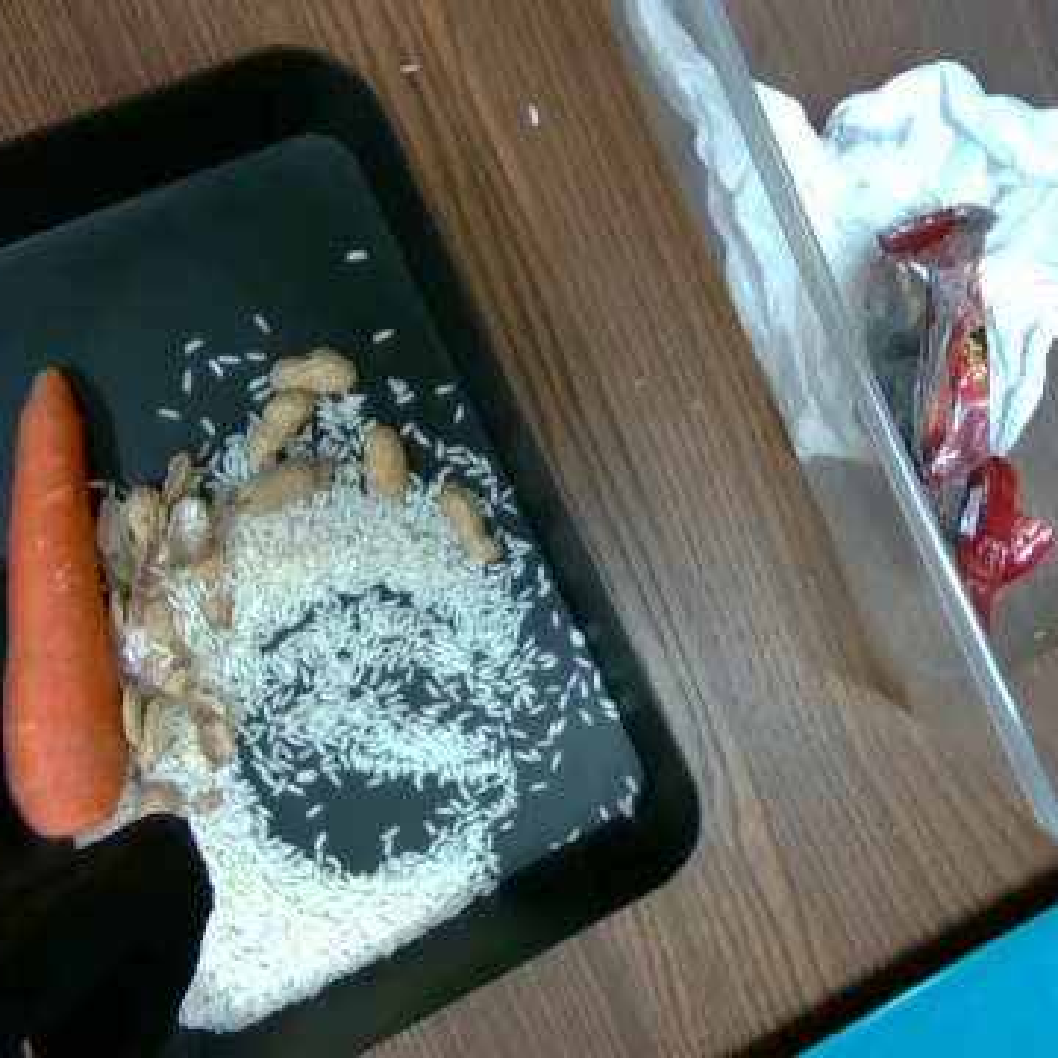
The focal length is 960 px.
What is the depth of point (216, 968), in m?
0.30
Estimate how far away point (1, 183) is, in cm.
25.6
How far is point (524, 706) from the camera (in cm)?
32.4
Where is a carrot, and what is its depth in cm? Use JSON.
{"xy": [66, 750], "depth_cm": 26.8}
